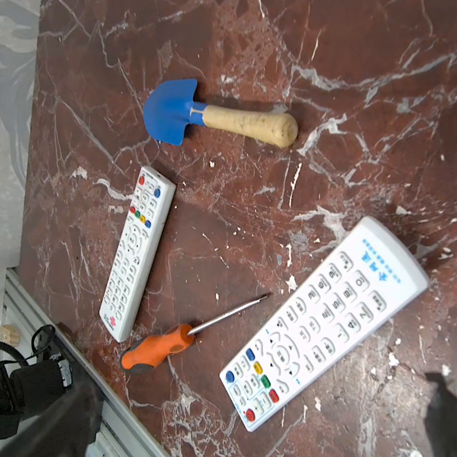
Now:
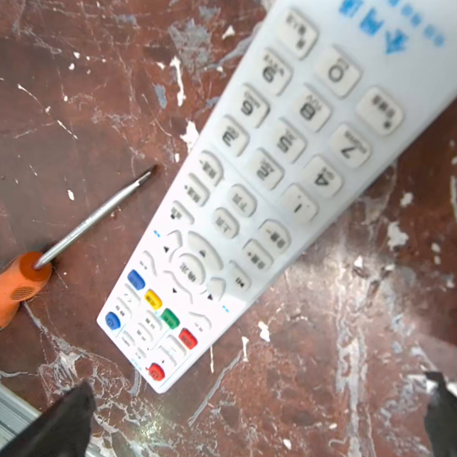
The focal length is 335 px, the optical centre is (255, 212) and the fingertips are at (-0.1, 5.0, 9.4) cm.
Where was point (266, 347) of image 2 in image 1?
[317, 414]
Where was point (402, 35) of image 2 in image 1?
[385, 275]
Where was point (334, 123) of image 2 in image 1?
[357, 301]
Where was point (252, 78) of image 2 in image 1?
[324, 273]
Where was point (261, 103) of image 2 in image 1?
[327, 284]
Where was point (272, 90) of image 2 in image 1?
[332, 281]
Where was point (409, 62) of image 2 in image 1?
[388, 285]
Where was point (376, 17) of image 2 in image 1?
[375, 265]
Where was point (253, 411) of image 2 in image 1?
out of view
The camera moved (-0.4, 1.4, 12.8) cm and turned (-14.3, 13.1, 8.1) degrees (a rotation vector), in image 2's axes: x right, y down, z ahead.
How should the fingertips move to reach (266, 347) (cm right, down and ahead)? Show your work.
Match in image 1: (317, 414)
Lens distortion: small, but non-square pixels can throw off triangulation
Depth: about 14.6 cm
Right of the camera: about 0.5 cm
Down from the camera: about 5.5 cm
Offset = (right, down, depth) - fingertips = (0.5, 5.5, 14.6) - (-0.1, 5.0, 9.4) = (0.6, 0.5, 5.2) cm
Between the fingers? no
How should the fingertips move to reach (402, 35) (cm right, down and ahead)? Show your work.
Match in image 1: (385, 275)
Lens distortion: small, but non-square pixels can throw off triangulation
Depth: about 7.5 cm
Right of the camera: about 3.3 cm
Down from the camera: about -3.7 cm
Offset = (right, down, depth) - fingertips = (3.3, -3.7, 7.5) - (-0.1, 5.0, 9.4) = (3.4, -8.7, -1.9) cm
Between the fingers? no
